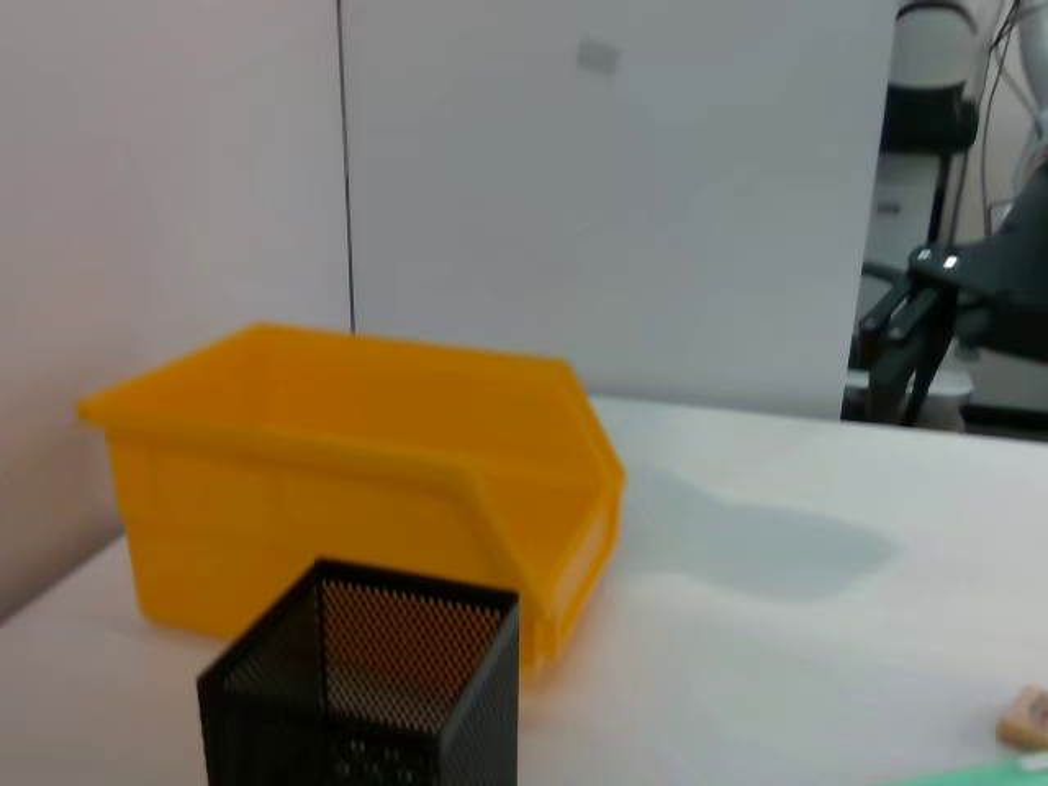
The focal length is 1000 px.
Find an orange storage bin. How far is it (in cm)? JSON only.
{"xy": [282, 449], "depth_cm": 41.2}
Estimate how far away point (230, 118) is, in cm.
63.3
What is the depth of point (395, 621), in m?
0.33
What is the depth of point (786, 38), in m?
0.69
